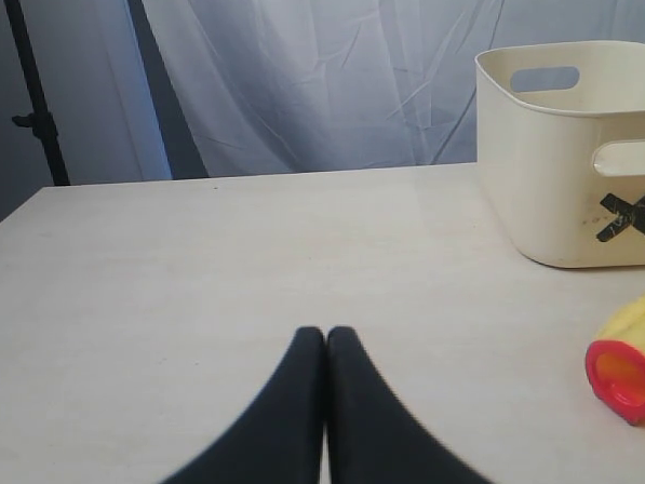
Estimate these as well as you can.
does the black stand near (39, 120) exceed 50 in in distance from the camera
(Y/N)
N
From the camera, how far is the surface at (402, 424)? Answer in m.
about 0.079 m
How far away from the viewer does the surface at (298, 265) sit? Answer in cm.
about 50.5 cm
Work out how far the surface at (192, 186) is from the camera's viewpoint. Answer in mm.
about 685 mm
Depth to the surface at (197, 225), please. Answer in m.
about 0.592 m
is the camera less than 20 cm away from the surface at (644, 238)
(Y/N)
N
